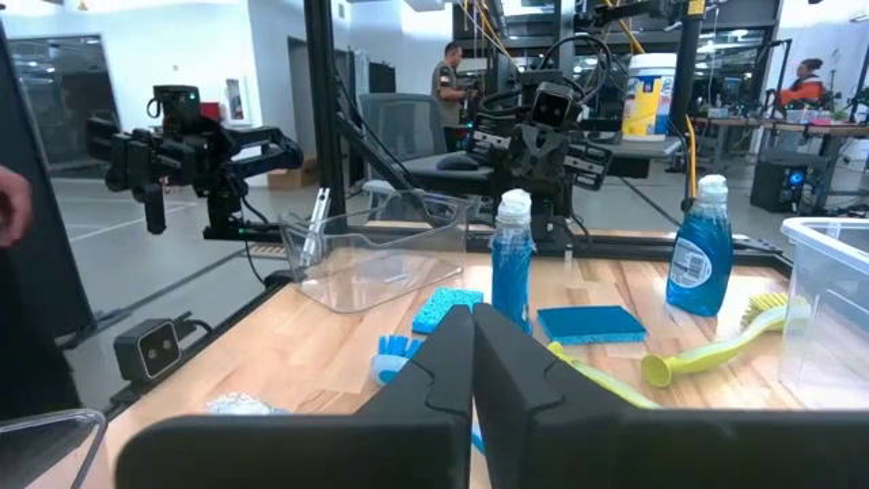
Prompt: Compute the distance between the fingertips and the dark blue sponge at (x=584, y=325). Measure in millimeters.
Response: 424 mm

